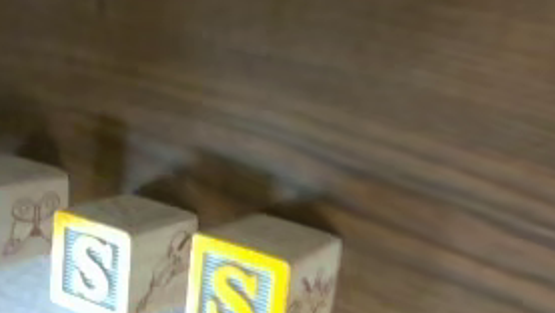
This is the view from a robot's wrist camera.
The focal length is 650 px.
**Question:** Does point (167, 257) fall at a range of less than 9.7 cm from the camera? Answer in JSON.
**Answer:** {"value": false}

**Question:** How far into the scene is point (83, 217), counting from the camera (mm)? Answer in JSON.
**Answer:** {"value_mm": 202}

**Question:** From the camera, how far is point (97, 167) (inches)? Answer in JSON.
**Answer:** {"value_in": 9.4}

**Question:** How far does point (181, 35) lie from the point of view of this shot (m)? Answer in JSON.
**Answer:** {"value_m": 0.213}

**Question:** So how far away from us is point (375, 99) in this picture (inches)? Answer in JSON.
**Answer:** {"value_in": 7.1}

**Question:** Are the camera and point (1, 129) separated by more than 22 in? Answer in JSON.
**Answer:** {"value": false}

